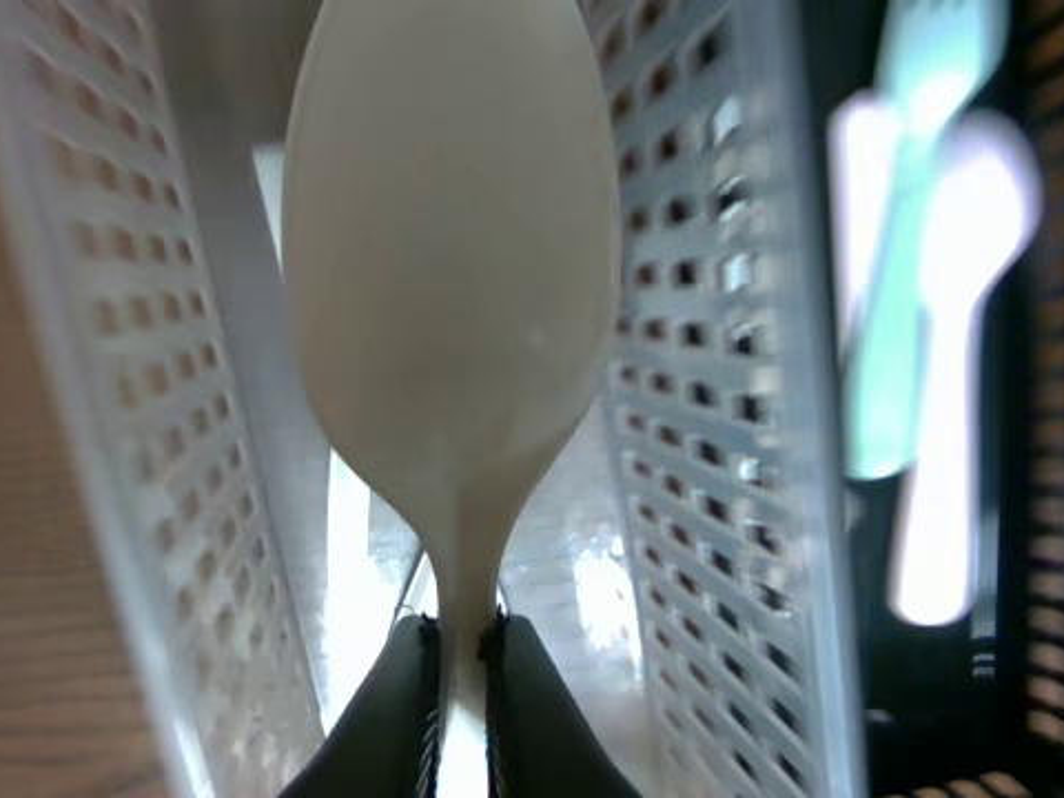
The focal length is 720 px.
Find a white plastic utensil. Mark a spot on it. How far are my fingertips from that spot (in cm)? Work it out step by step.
Where the fingertips would meet: at (445, 655), depth ~ 9.5 cm
White plastic utensil: at (987, 200), depth ~ 20.7 cm
Ahead = object depth - fingertip depth = 20.7 - 9.5 = 11.2 cm
Right of the fingertips ~ 15.6 cm
Down from the fingertips ~ -9.2 cm
Straight-line distance = sqrt(ahead**2 + right**2 + down**2) = sqrt(11.2**2 + 15.6**2 + (-9.2)**2) = 21.3 cm
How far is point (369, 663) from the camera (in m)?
0.218
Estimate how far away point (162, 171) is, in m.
0.188
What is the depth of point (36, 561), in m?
0.201
